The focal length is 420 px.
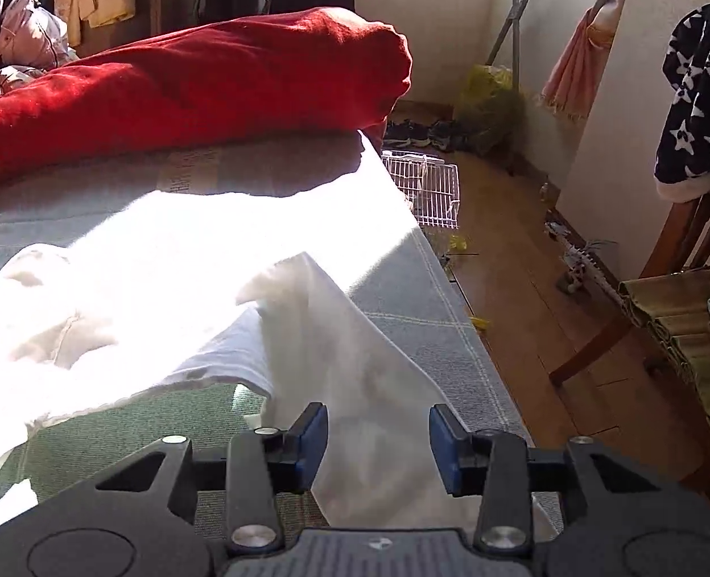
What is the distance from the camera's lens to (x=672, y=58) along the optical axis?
1.659 feet

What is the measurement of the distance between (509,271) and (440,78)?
1466mm

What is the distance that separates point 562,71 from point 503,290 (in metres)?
0.929

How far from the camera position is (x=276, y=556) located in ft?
0.166

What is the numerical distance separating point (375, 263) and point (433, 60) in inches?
86.67

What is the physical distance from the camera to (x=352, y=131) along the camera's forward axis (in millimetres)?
637

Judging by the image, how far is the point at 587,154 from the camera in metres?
1.301

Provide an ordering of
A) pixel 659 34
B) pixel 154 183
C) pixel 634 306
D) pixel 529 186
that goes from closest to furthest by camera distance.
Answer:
pixel 154 183
pixel 634 306
pixel 659 34
pixel 529 186

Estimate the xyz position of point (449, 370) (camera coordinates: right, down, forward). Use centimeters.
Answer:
(7.4, 6.4, 32.1)

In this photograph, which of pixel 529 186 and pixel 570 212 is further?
pixel 529 186

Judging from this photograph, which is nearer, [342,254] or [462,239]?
[342,254]

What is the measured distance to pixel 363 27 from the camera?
1.765ft

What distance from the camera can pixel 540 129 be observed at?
1683mm

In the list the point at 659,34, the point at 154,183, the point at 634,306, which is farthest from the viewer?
the point at 659,34

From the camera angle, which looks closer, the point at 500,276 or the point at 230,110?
the point at 230,110

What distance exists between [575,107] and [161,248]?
1.553 metres

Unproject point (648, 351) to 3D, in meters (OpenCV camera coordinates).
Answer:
(0.915, 0.185, 1.083)

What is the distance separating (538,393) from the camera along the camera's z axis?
97.6cm

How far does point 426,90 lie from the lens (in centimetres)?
225.9

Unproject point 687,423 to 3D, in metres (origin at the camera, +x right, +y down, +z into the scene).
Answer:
(0.953, 0.375, 0.891)

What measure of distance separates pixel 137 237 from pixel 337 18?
434 mm

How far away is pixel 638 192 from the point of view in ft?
3.492

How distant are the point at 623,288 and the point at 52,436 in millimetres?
756
